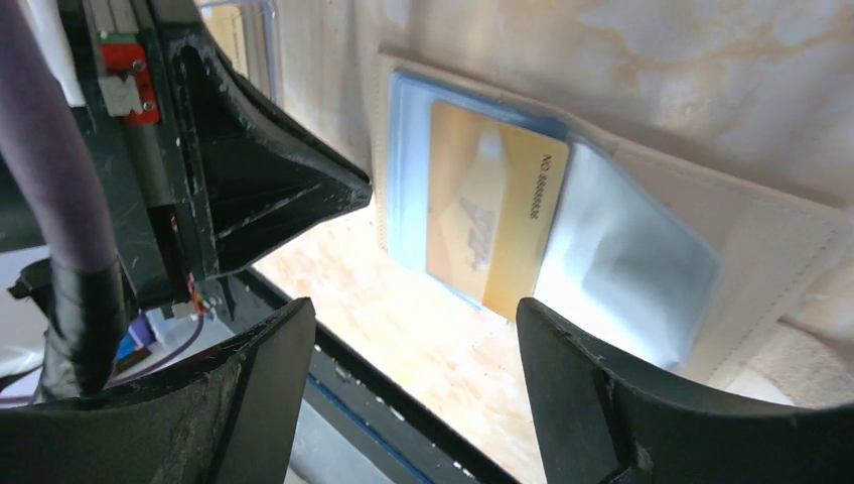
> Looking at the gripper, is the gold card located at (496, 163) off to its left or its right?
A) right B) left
A) right
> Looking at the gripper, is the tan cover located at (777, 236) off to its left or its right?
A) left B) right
B) right
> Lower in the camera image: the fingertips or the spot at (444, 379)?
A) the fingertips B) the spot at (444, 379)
B) the spot at (444, 379)
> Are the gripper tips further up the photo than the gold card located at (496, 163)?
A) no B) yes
A) no
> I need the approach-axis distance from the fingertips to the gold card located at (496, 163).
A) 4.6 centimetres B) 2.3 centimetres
A) 4.6 centimetres
